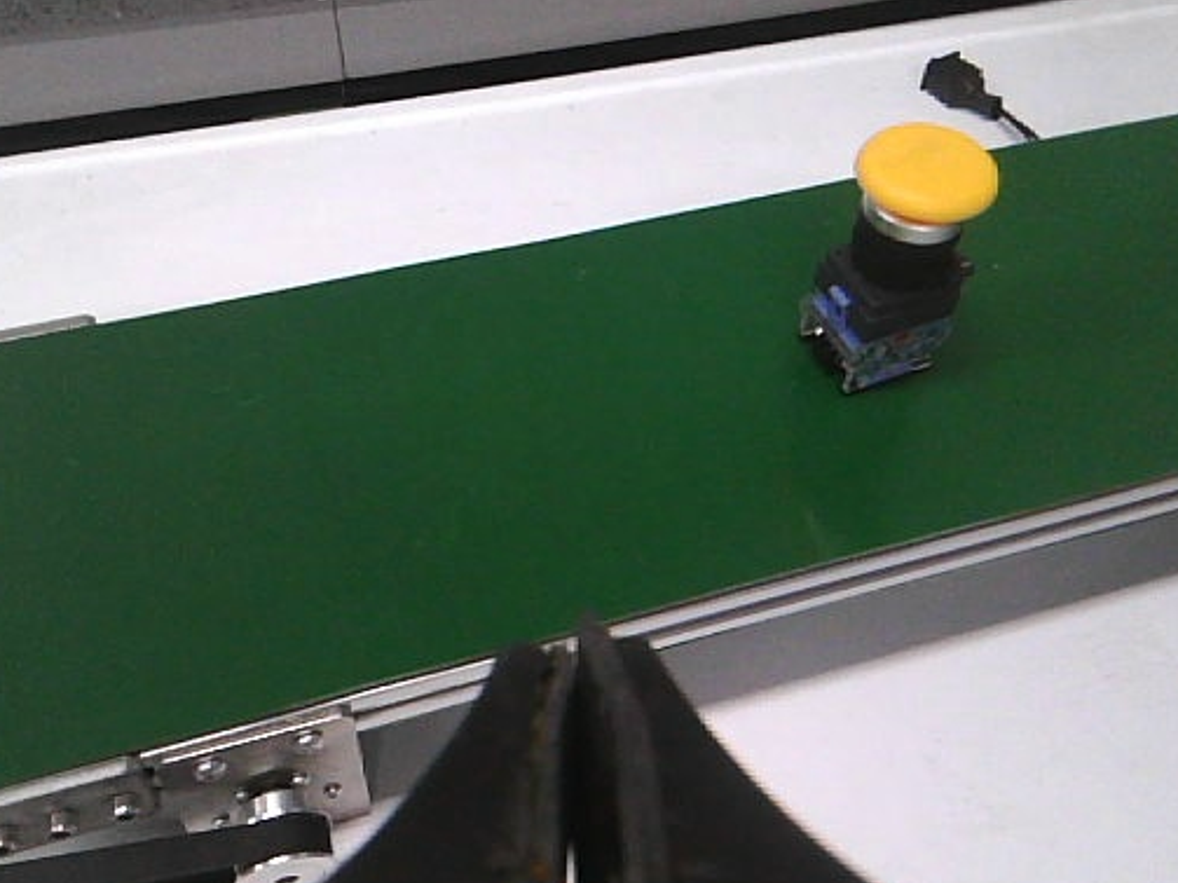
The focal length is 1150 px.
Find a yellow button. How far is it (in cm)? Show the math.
Position in the image: (923, 172)
Endpoints: (858, 174), (996, 174)
Apparent size = 996 - 858 = 138 px
Actual size ≈ 3.5 cm
Depth = focal length * actual size / apparent size = 1150 * 3.5 / 138 = 29.2 cm
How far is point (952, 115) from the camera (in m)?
0.556
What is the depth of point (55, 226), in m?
0.492
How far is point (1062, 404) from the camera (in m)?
0.356
